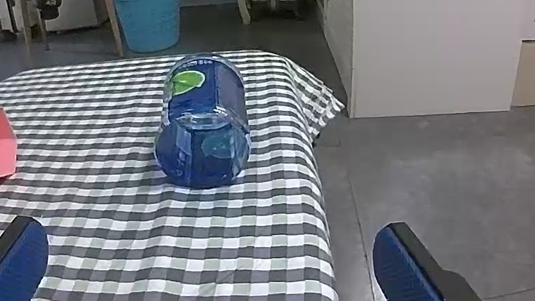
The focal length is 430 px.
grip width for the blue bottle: 57 millimeters
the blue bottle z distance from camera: 294 millimeters
